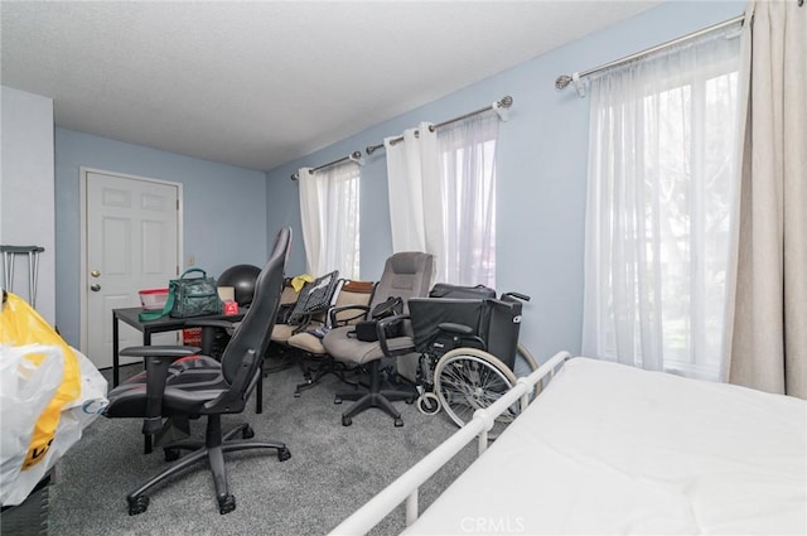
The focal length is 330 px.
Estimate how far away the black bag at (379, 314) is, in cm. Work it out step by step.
Endpoints: (353, 331), (403, 331)
True size ≈ 33.6 cm
Size in the image = 403 - 353 = 50 px
Depth = focal length * true size / size in the image = 330 * 33.6 / 50 = 221.8 cm
